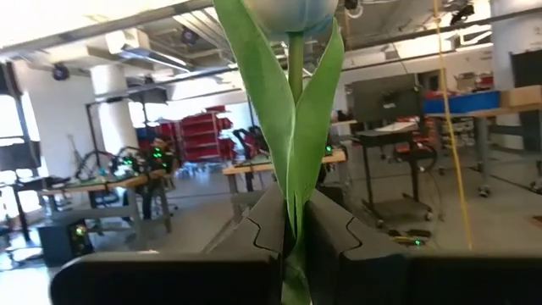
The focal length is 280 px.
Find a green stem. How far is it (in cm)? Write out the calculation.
Position in the image: (296, 46)
Edge pixels: (295, 32), (295, 102)
Span in the image = 102 - 32 = 70 px
Physical span ≈ 2.4 cm
Depth = focal length * physical span / span in the image = 280 * 2.4 / 70 = 9.6 cm
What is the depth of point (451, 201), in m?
3.12
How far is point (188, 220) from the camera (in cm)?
348.0
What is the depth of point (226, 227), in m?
3.14
